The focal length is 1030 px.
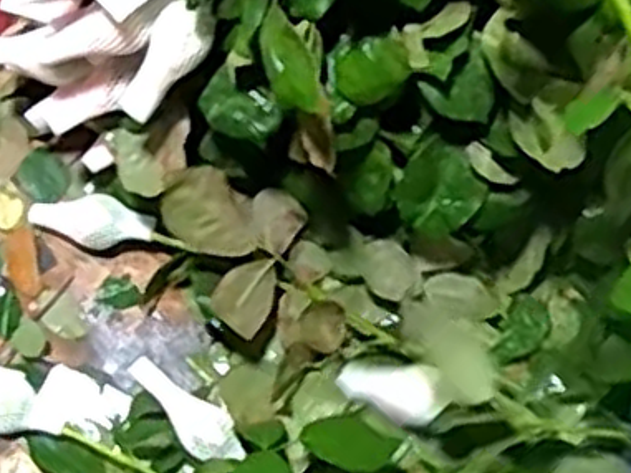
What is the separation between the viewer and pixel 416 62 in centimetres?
57.5

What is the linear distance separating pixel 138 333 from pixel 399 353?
167 mm

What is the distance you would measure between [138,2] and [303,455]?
0.276 m

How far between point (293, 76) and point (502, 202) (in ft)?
0.592

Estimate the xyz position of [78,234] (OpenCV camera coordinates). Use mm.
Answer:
(-157, -2, 668)

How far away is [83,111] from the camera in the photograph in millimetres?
614

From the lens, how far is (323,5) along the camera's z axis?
1.811 ft

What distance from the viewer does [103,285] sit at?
26.63 inches

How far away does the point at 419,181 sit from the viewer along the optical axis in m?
0.623

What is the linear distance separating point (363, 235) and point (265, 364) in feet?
0.338

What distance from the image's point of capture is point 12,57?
1.989 feet

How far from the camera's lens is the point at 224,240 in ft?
2.003

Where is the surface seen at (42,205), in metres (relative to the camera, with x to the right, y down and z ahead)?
(-0.185, -0.021, 0.676)

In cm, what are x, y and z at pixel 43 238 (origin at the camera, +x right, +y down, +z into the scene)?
(-18.3, 0.2, 67.6)

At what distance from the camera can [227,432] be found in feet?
1.974

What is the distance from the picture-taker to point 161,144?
62.0cm

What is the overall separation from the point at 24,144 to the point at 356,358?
27.0cm

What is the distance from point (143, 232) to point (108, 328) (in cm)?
6.8
